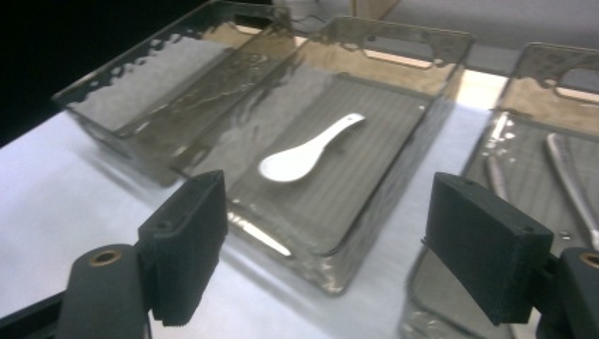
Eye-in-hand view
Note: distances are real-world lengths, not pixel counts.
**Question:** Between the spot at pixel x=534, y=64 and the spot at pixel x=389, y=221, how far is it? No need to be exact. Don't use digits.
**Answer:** Eight inches

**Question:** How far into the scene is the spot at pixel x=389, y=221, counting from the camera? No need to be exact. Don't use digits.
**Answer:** Ten inches

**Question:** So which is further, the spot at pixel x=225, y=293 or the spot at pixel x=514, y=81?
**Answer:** The spot at pixel x=514, y=81

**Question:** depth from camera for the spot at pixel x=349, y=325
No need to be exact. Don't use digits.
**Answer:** Eight inches

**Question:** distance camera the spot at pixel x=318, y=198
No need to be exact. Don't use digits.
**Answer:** Eleven inches

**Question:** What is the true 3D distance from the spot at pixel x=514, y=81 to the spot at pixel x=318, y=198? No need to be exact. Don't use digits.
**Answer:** Nine inches

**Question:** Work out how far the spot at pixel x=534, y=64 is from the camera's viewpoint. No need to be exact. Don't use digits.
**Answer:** Eleven inches

